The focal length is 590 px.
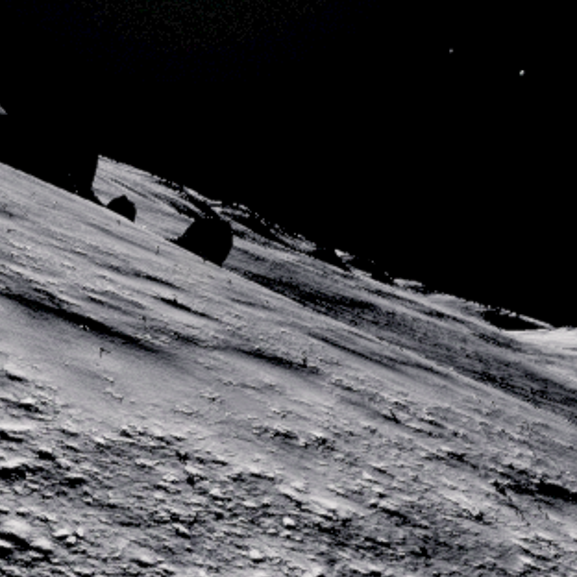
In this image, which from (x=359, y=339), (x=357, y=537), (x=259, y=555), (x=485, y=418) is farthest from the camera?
(x=359, y=339)

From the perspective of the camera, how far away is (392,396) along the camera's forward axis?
5254 millimetres

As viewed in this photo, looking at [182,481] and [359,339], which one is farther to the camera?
[359,339]

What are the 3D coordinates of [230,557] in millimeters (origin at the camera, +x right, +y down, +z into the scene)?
(-167, 794, 1637)

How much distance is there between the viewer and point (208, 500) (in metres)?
1.93

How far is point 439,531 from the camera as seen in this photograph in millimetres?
2530

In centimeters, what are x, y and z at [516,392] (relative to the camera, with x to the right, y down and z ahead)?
(2035, 995, 5680)

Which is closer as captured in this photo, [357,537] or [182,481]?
[182,481]

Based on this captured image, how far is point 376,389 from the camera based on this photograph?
5.28 metres

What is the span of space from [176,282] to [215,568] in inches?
212

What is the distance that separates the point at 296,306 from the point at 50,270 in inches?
209

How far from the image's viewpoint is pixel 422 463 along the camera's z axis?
350 centimetres

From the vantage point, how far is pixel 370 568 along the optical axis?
6.37 ft

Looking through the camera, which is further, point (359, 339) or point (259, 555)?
point (359, 339)

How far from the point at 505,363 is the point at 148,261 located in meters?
65.9

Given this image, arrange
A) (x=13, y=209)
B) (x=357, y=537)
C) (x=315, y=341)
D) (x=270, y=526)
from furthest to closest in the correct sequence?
(x=13, y=209) > (x=315, y=341) > (x=357, y=537) > (x=270, y=526)

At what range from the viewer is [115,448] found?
6.62 feet

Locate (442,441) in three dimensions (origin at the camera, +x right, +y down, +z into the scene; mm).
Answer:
(1083, 1111, 4319)

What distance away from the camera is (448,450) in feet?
13.5

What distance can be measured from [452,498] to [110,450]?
1.89m

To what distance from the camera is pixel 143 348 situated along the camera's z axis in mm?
3448

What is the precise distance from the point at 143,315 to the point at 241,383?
1.17 meters

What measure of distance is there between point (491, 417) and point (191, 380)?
4218 millimetres
